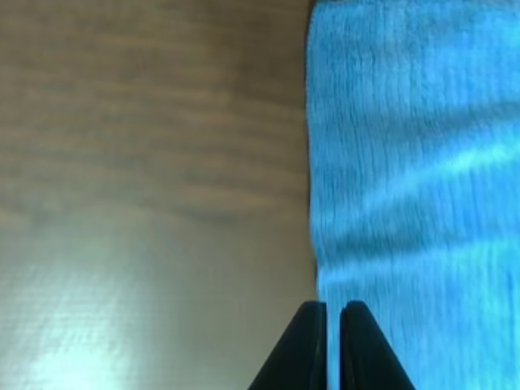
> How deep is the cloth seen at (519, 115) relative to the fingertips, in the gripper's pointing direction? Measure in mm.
Close to 210 millimetres.
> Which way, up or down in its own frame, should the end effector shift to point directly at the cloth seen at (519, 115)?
Move down.
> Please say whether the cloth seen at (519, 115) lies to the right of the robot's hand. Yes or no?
Yes.
